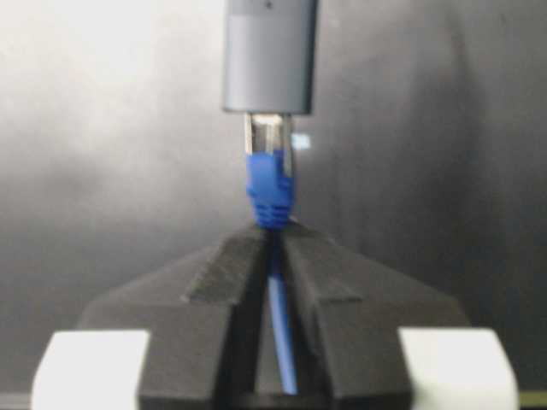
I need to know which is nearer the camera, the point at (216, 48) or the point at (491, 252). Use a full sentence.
Between the point at (216, 48) and the point at (491, 252), the one that comes first in depth is the point at (491, 252).

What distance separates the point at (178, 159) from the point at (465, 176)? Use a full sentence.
Measured in 3D, the distance from the point at (178, 159) to the point at (465, 176) is 11.2 cm.

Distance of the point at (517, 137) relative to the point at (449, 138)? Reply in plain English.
Straight-line distance, the point at (449, 138) to the point at (517, 137): 2.5 cm.

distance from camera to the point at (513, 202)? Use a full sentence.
Measured from the camera, the point at (513, 202) is 20.2 cm away.

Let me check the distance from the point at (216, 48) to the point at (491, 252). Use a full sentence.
The Euclidean distance from the point at (216, 48) to the point at (491, 252) measures 13.6 cm.

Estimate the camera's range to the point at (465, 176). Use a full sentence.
The point at (465, 176) has a depth from the camera of 20.7 cm.

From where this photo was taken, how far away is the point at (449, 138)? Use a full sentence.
Along the camera's viewing axis, the point at (449, 138) is 21.1 cm out.

